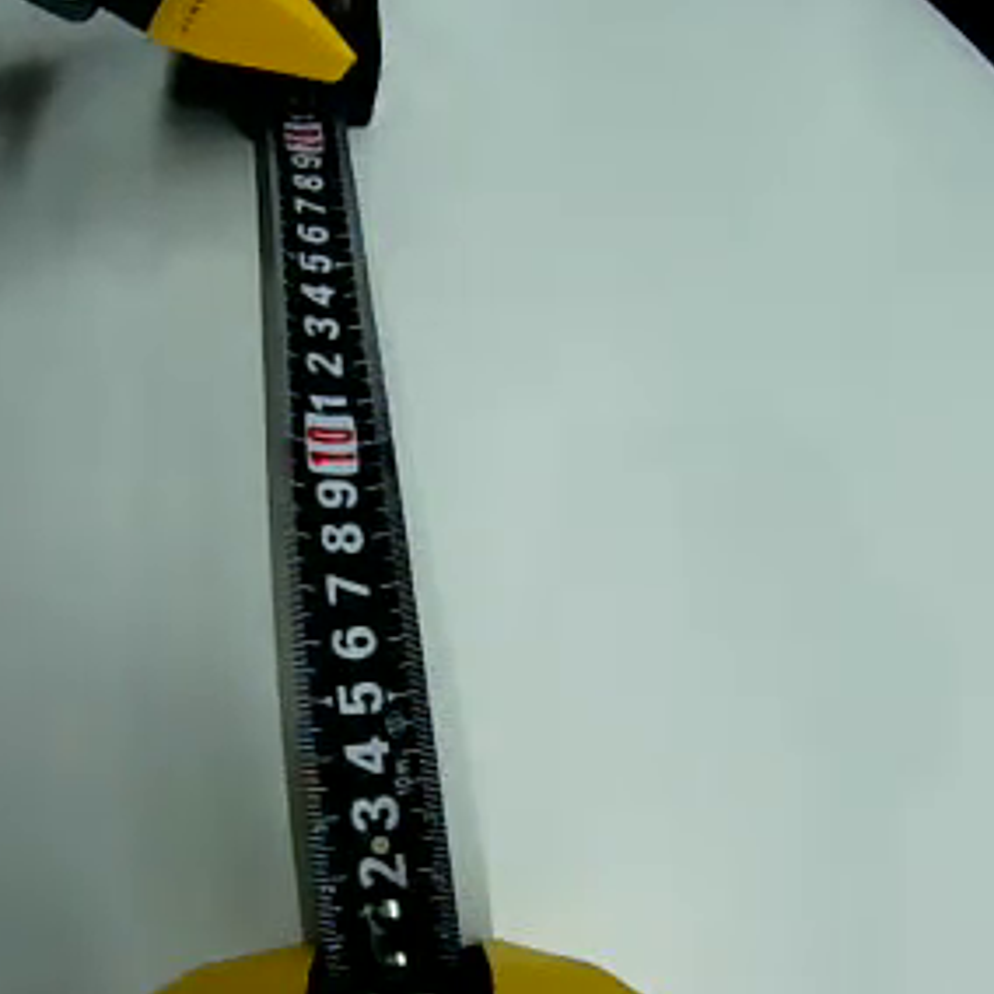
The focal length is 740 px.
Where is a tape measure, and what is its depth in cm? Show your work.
Location: (358, 687)
Edge pixels: (281, 564), (406, 548)
Span in pixels = √((406 − 281)² + (564 − 548)²) = 126 px
Real span ≈ 2.2 cm
Distance from the camera = focal length × real span / span in pixels = 740 × 2.2 / 126 = 12.9 cm
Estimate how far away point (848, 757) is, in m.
0.135
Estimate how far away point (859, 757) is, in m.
0.135
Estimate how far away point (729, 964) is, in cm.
12.3
